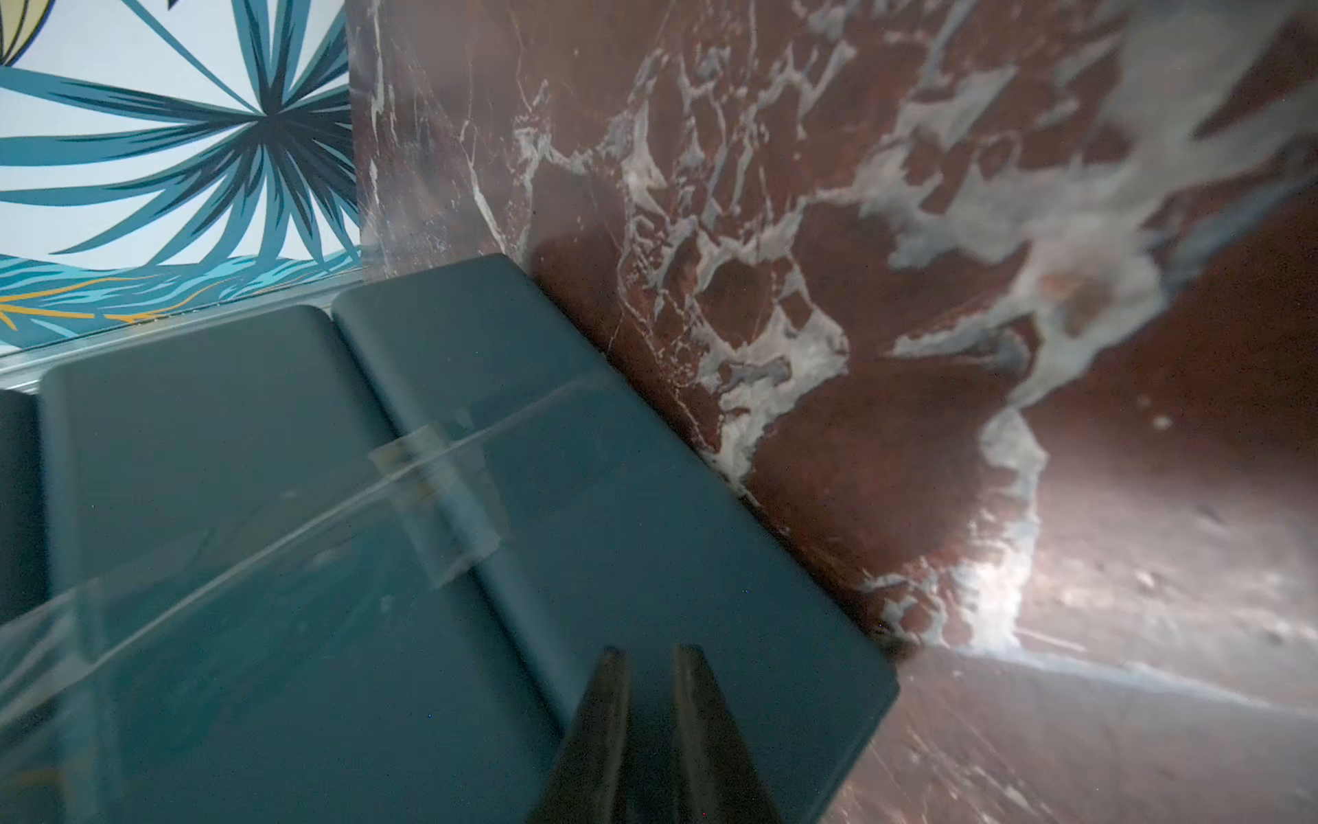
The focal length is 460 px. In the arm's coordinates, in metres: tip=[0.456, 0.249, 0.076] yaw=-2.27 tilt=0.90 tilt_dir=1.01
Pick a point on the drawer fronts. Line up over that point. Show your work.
Drawer fronts: pixel (443, 570)
Spot straight below the gripper: (823, 525)
Offset right in the picture: about -0.050 m
Offset up in the picture: about 0.000 m
Picture right, in the arm's axes = (cos(yaw), sin(yaw)) = (cos(-2.27), sin(-2.27)) = (-0.644, -0.765)
Picture up, in the arm's axes = (-sin(yaw), cos(yaw)) = (0.765, -0.644)
Move = offset right * picture right + offset up * picture up = -0.050 * (-0.644, -0.765) + 0.000 * (0.765, -0.644) = (0.032, 0.038) m
Goal = tip + move = (0.456, 0.249) + (0.032, 0.038) = (0.488, 0.287) m
Length of the move = sqrt(0.032^2 + 0.038^2) = 0.050 m
Lined up already (within 0.02 m)? 0.050 >= 0.02, so no
